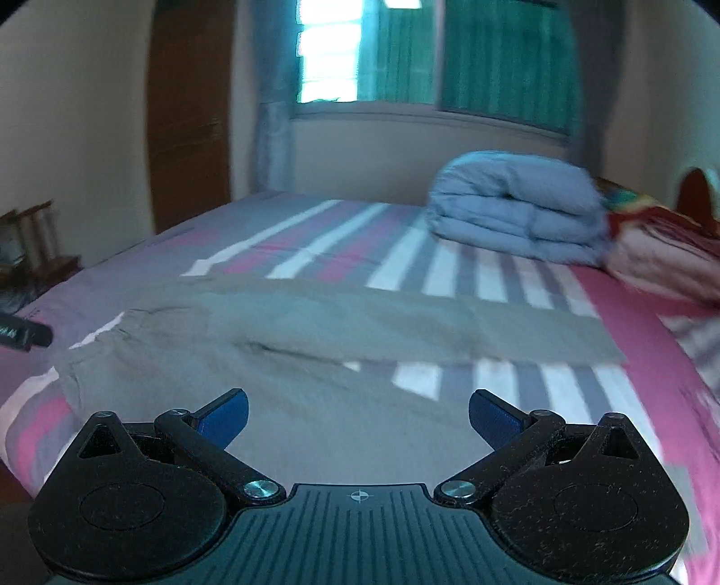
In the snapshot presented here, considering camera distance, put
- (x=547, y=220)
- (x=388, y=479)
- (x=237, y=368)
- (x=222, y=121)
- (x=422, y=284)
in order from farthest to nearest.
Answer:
(x=222, y=121), (x=547, y=220), (x=422, y=284), (x=237, y=368), (x=388, y=479)

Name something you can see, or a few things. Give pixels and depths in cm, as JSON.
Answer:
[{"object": "pants", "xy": [315, 342], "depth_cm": 46.0}]

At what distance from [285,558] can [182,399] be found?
385mm

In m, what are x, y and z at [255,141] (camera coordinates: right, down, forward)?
(-0.638, -1.031, 1.769)

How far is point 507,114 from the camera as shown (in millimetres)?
1511

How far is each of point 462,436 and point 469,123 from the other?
169.3 cm

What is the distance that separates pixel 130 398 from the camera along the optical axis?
347mm

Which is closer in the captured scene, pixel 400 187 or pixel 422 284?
pixel 422 284

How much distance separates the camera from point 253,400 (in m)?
0.37

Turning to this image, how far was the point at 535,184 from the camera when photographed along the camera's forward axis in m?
0.81

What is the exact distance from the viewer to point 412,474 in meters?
0.30

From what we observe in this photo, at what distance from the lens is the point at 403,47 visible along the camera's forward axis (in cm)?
149.4

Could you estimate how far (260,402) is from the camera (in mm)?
372

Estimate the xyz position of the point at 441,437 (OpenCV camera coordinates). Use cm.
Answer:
(8.4, 13.1, 33.8)

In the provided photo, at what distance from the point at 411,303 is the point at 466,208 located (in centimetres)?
46.9

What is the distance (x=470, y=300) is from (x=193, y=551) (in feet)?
2.08

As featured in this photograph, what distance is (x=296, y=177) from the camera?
182.9 centimetres

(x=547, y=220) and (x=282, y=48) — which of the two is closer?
(x=547, y=220)
